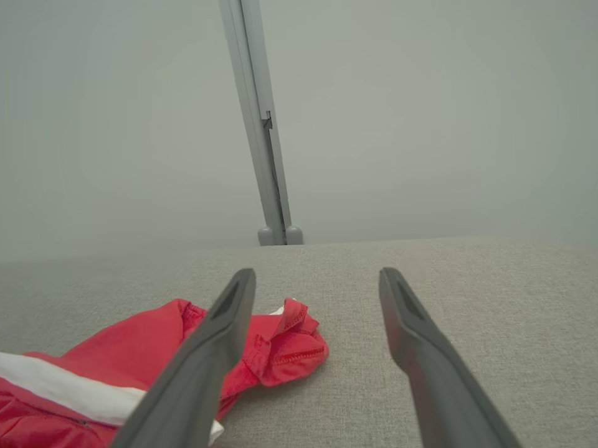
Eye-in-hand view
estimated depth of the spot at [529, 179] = 24.9 inches
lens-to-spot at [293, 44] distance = 23.1 inches
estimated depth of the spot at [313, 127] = 25.5 inches
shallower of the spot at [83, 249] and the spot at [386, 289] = the spot at [386, 289]
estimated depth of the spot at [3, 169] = 30.6 inches
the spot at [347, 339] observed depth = 10.0 inches
